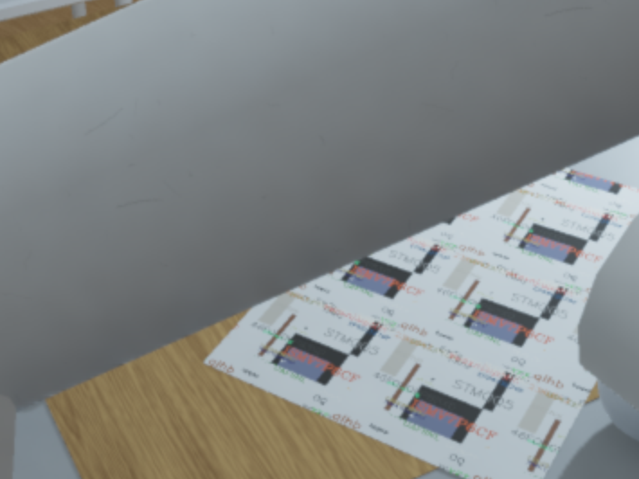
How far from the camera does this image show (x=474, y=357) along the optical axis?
27.81 inches

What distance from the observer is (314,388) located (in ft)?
2.255

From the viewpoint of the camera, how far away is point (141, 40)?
25.5 cm

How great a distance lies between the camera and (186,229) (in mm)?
251

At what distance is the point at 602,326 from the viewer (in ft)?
1.419

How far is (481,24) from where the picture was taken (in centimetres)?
25.0

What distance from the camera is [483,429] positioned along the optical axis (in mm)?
663

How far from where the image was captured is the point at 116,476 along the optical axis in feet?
2.089

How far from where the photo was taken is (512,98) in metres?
0.256
